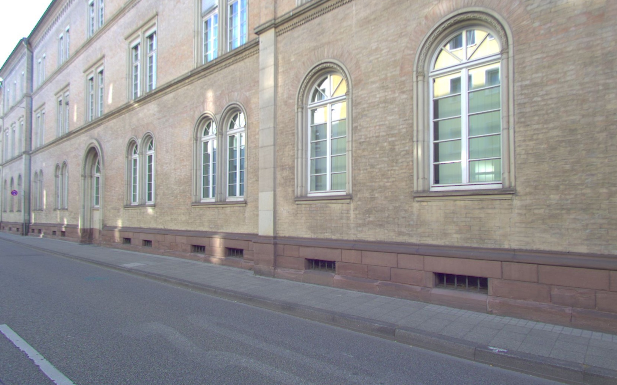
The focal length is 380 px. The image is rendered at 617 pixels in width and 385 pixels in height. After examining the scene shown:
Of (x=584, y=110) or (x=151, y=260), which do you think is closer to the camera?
(x=584, y=110)

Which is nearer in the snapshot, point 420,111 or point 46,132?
point 420,111

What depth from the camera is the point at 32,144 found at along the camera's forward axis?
2685 centimetres

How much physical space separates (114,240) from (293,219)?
11019 millimetres

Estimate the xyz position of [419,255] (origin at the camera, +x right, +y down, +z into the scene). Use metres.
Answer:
(1.85, 1.03, 6.31)

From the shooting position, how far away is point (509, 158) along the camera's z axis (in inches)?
220

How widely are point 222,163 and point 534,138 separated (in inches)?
315

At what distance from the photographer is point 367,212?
7.14m

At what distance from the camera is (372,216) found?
7.06m

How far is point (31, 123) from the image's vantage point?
27.1 metres

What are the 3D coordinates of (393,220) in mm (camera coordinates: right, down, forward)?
(1517, 495, 6806)

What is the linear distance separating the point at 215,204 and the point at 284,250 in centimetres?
344

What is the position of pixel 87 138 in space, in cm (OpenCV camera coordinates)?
(-1134, -269, 1886)

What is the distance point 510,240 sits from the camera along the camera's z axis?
218 inches

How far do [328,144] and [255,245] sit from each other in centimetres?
294

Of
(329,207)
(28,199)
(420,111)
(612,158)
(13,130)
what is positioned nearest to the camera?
(612,158)

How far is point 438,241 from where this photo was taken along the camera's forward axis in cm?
623

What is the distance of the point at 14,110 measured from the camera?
29880 millimetres

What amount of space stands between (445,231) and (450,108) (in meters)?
2.26

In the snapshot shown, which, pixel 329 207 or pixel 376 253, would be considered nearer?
pixel 376 253

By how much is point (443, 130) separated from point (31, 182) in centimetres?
2987

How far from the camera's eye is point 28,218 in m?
26.6

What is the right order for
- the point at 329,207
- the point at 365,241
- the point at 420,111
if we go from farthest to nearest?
the point at 329,207 > the point at 365,241 > the point at 420,111
